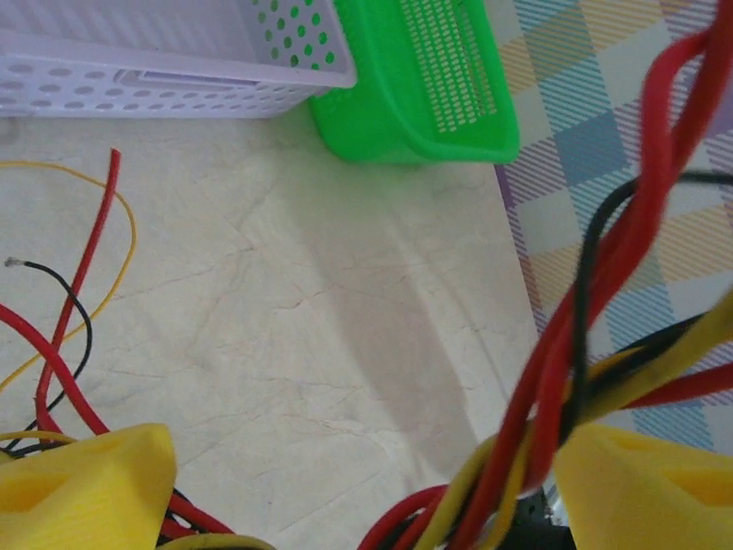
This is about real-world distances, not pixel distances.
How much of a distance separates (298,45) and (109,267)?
0.210 metres

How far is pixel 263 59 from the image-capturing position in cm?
35.3

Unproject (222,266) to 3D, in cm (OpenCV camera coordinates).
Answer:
(-9.1, -0.7, 29.8)

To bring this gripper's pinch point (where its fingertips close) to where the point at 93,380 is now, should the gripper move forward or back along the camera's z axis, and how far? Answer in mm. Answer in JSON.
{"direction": "forward", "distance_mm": 133}

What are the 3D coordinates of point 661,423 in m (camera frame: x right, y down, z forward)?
(0.436, 0.212, 0.643)

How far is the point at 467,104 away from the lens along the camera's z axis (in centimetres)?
52.2

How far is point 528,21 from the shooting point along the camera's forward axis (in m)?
0.715

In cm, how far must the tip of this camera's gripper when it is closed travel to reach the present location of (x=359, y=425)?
27.5

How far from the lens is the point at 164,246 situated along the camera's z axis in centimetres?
27.1

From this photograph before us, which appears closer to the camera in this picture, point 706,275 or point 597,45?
point 706,275

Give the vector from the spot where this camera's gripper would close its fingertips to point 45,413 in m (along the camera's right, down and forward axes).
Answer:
(-0.146, 0.028, 0.113)

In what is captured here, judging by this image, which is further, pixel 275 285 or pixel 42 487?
pixel 275 285

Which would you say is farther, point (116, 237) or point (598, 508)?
point (116, 237)

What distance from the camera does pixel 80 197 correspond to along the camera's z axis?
9.51 inches

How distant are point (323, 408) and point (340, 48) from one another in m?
0.258

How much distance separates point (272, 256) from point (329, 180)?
0.340ft

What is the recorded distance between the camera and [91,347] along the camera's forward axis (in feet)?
0.750

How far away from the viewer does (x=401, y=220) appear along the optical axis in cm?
46.6

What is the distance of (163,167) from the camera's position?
282mm

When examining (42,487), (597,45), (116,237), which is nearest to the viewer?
(42,487)

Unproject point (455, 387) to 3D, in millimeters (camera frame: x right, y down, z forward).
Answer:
(99, 116, 468)

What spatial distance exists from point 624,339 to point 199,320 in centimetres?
63.1

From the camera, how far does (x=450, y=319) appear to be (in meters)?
0.493

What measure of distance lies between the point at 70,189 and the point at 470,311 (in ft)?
1.363

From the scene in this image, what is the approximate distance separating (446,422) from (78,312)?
33.8cm

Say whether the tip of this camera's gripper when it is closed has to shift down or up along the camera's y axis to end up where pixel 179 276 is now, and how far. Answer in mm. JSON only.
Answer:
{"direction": "up", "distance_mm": 35}

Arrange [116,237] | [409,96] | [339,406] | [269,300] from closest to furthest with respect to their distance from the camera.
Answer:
1. [116,237]
2. [269,300]
3. [339,406]
4. [409,96]
